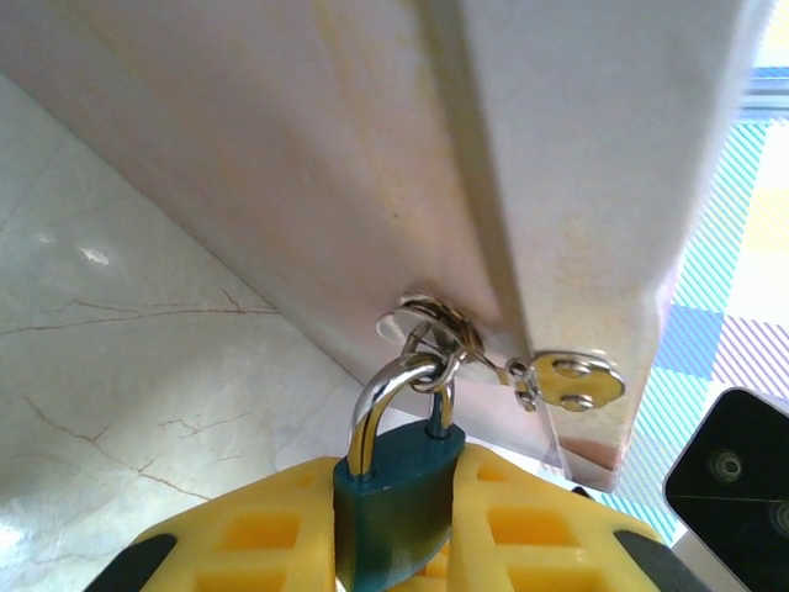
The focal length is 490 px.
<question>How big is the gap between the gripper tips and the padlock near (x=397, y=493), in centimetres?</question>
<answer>approx. 1.8 cm</answer>
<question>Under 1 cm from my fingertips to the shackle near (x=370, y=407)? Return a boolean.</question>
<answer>false</answer>
